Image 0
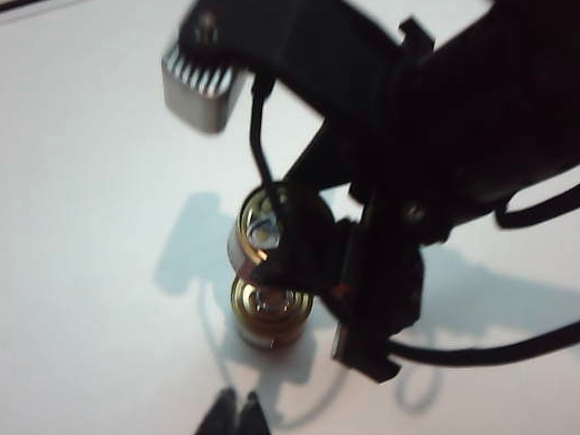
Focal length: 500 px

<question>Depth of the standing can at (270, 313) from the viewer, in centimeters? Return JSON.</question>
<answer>{"value_cm": 30.0}</answer>
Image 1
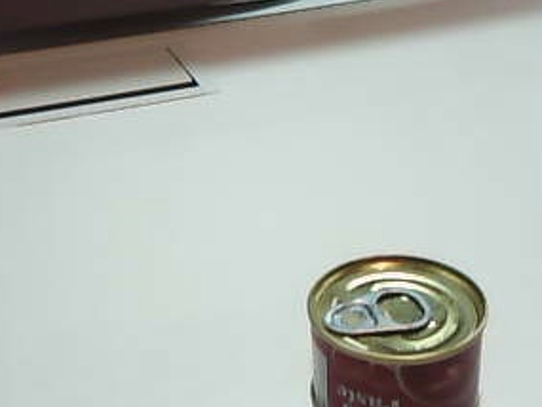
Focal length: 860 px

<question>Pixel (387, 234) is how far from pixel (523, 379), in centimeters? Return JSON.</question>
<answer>{"value_cm": 11.9}</answer>
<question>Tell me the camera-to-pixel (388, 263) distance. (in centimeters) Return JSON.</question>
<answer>{"value_cm": 28.3}</answer>
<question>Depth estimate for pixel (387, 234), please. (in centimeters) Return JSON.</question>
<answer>{"value_cm": 43.9}</answer>
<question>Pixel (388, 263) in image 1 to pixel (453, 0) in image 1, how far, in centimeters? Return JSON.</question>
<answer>{"value_cm": 55.7}</answer>
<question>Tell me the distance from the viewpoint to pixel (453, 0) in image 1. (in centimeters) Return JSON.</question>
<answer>{"value_cm": 78.6}</answer>
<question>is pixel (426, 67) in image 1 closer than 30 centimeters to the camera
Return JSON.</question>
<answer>{"value": false}</answer>
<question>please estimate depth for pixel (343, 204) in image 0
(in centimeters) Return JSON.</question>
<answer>{"value_cm": 40.6}</answer>
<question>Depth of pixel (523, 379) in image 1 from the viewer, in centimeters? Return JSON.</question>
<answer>{"value_cm": 34.1}</answer>
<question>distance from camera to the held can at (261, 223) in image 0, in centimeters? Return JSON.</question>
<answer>{"value_cm": 25.9}</answer>
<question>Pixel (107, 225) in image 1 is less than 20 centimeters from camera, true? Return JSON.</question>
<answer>{"value": false}</answer>
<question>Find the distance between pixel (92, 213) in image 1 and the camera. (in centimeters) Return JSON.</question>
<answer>{"value_cm": 46.8}</answer>
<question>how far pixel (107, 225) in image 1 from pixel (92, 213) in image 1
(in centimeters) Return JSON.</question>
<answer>{"value_cm": 1.6}</answer>
